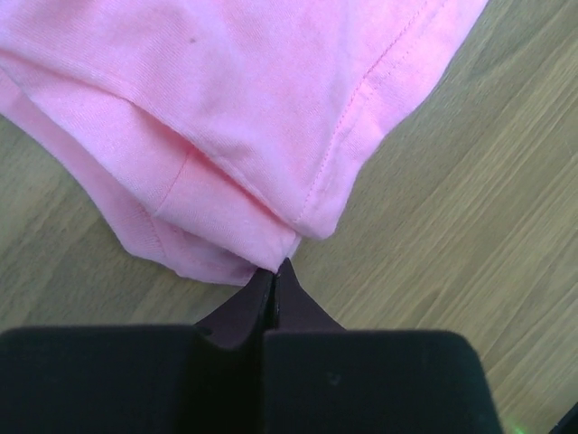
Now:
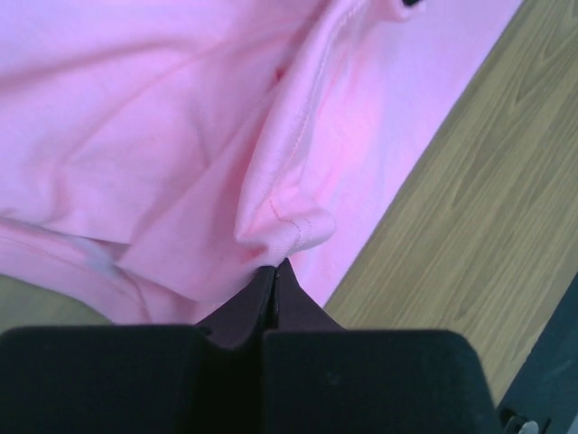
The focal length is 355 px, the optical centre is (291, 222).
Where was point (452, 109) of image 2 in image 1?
out of view
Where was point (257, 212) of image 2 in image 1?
moved
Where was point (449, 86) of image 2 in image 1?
out of view
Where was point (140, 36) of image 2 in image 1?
out of view
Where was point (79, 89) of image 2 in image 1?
out of view
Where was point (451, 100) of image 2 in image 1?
out of view
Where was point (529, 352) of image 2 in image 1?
out of view
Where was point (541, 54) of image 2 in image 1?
out of view
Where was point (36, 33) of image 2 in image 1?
out of view
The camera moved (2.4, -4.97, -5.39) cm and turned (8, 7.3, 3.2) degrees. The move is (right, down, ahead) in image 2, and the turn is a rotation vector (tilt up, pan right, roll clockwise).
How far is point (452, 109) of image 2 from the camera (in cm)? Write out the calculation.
Same point in image 1: out of view, so can't triangulate
Depth by eye ~ 25.1 cm
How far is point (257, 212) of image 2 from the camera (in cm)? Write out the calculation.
Same point in image 1: it moved, so can't triangulate
Depth by eye ~ 16.7 cm
